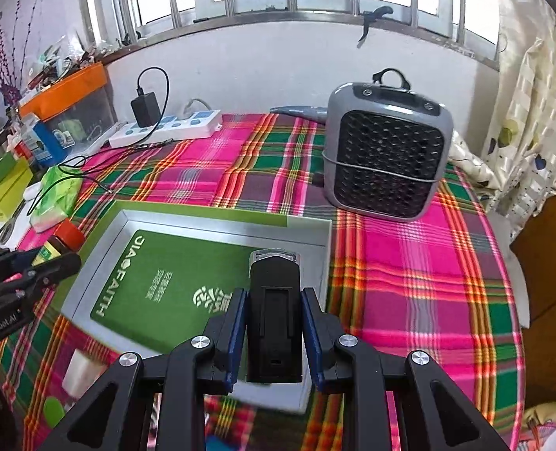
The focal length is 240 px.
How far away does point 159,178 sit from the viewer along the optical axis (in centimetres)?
30.7

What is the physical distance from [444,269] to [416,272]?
0.035 metres

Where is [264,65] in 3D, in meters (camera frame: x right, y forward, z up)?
(-0.028, 0.468, 0.370)

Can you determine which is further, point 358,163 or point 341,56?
point 341,56

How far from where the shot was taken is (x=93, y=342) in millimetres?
156

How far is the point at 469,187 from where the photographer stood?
0.282 m

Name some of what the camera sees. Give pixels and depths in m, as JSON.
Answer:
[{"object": "green-rimmed open box", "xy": [304, 223], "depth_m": 0.202}]

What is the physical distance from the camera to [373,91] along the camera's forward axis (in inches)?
6.30

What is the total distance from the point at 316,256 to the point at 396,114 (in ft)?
0.458

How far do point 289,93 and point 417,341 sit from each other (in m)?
0.550

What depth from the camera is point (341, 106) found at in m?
0.174

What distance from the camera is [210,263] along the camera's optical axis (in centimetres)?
21.2

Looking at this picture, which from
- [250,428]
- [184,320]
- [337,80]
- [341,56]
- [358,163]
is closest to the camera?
[250,428]

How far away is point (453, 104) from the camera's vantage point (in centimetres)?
44.1

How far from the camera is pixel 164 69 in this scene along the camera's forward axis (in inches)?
18.64

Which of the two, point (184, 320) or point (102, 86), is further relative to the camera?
point (102, 86)

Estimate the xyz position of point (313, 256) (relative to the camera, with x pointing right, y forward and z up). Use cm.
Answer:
(3.1, 21.2, -2.8)

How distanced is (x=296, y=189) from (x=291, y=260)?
16.1 centimetres
